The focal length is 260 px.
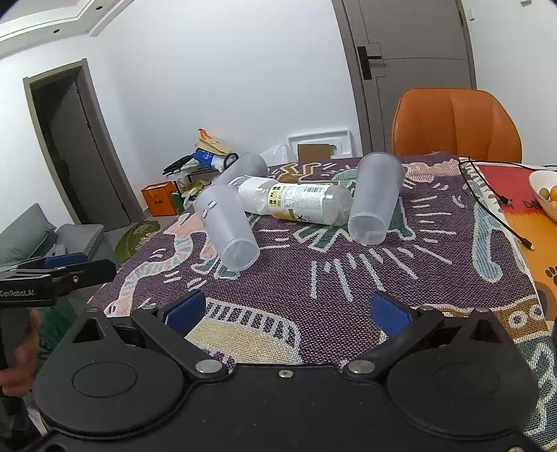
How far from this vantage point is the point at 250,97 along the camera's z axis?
5.759 ft

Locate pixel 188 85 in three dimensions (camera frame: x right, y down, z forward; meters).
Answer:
(-0.800, -1.202, 1.799)

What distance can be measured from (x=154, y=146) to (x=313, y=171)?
2.205 m

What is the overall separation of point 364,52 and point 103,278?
177.1 centimetres

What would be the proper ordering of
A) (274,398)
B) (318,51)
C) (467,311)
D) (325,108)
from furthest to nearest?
(325,108)
(318,51)
(467,311)
(274,398)

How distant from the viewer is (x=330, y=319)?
25.9cm

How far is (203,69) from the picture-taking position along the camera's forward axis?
1.696 metres

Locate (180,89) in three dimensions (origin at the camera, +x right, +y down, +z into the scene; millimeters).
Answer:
(-888, -1190, 1834)

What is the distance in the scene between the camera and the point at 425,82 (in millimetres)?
1292

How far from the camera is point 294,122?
1.780 metres

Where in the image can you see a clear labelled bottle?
(296, 203)

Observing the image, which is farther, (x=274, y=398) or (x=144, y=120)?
(x=144, y=120)

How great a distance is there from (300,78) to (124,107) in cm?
178.8

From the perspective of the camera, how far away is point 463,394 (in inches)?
1.50

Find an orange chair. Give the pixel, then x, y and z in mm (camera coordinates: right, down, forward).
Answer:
[456, 121], at (571, -365, 673)

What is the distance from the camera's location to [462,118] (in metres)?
0.657

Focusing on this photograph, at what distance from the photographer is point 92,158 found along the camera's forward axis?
7.398ft

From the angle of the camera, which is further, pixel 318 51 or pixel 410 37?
pixel 318 51

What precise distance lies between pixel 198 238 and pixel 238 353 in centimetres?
27.3
